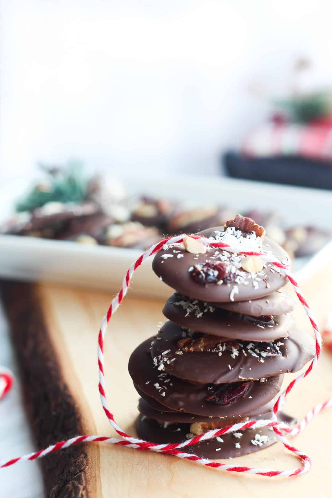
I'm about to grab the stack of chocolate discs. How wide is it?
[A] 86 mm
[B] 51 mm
B
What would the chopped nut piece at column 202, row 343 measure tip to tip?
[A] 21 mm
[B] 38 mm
A
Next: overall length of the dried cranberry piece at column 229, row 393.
17 mm
